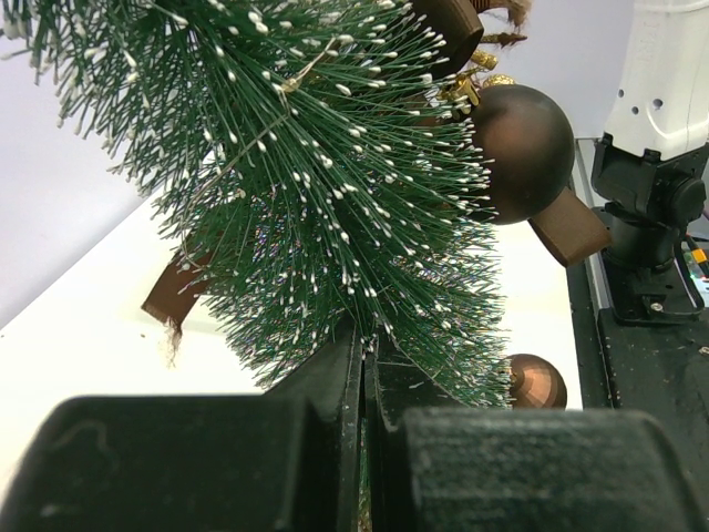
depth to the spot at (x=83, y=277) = 25 inches
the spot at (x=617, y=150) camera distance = 15 inches
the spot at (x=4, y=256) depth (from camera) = 23 inches
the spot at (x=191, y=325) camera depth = 20 inches
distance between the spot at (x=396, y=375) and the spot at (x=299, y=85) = 3 inches
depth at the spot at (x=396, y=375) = 3 inches
